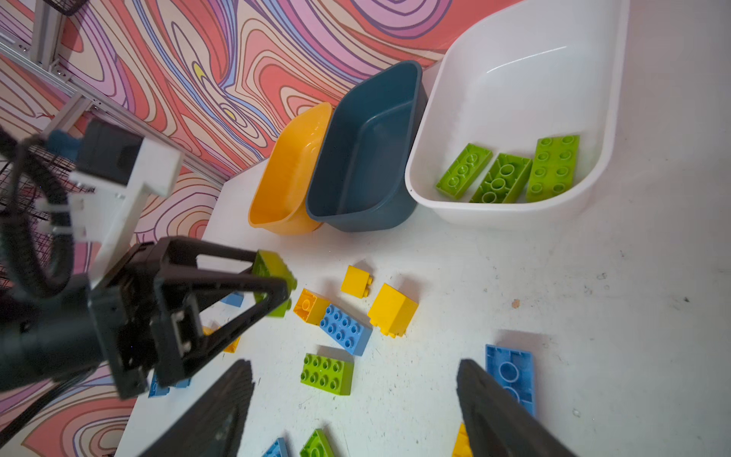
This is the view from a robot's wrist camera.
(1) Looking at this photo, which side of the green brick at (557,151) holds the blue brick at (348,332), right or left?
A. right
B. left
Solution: B
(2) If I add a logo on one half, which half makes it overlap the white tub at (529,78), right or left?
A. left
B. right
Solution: B
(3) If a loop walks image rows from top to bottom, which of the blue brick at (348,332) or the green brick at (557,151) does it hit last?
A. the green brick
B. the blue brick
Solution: B
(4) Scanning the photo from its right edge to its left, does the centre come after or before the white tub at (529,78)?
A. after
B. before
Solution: A
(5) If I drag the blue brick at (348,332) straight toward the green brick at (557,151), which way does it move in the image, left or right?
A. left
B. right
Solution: B
